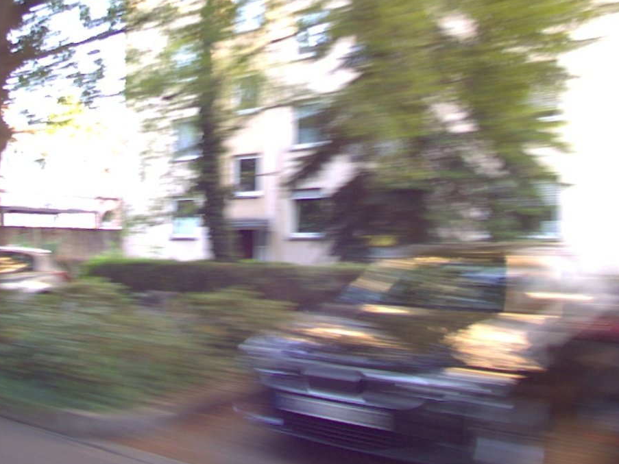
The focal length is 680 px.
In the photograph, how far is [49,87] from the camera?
38.0 ft

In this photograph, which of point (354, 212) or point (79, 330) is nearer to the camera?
point (79, 330)

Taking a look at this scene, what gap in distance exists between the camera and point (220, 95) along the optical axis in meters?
15.3

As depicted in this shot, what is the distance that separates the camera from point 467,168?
13321mm

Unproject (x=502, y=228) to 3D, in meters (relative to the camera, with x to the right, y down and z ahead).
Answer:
(3.54, -0.07, 13.85)

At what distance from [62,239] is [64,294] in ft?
38.0

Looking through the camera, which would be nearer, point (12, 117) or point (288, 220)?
point (12, 117)

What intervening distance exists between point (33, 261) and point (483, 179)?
830 centimetres

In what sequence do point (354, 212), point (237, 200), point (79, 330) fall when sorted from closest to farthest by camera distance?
1. point (79, 330)
2. point (354, 212)
3. point (237, 200)

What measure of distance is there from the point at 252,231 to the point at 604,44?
16.2 metres

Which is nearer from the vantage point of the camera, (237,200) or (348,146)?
(348,146)

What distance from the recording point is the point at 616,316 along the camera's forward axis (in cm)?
459

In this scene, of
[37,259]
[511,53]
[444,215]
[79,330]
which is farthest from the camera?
[444,215]

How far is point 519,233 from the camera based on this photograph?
46.2 feet

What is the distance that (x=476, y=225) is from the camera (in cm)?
1384

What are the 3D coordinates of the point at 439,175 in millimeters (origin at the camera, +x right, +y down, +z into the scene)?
(2223, -983, 12746)

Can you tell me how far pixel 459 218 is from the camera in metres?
13.6

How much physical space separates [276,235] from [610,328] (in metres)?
18.2

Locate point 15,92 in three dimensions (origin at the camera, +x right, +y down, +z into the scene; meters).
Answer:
(-3.66, -1.71, 8.06)

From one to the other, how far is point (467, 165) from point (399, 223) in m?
1.55

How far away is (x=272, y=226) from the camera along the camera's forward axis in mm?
22404

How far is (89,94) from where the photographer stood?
13258 mm

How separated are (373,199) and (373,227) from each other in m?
1.04
